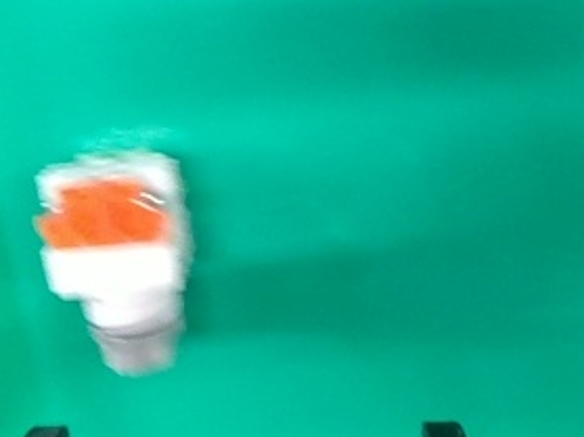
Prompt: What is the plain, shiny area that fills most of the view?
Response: a smooth green surface

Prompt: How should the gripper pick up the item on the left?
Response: grip it gently by its sides

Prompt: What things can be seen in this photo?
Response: A blurry white and orange object with a greyish end on a green surface, and two dark tips at the bottom edge.

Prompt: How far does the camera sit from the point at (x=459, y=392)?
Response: 283 mm.

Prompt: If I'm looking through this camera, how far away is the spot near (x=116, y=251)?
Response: 232 mm.

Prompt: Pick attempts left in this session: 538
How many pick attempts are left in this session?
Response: There are 538 pick attempts left in this session.

